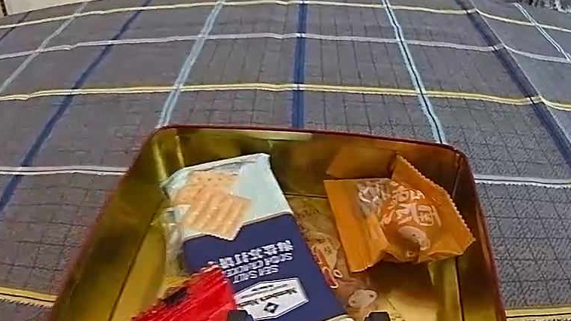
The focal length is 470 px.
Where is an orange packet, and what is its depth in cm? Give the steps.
Pixel: (401, 216)
Edges: (338, 232), (450, 198)
Span in the image = √((450 - 338)² + (232 - 198)²) = 117 px
True span ≈ 6.1 cm
Distance = focal length × true span / span in the image = 470 × 6.1 / 117 = 24.5 cm
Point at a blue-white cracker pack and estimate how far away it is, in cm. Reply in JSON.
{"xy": [234, 216], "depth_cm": 21.5}
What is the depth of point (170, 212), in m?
0.226
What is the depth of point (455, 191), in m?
0.241
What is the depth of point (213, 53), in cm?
43.0
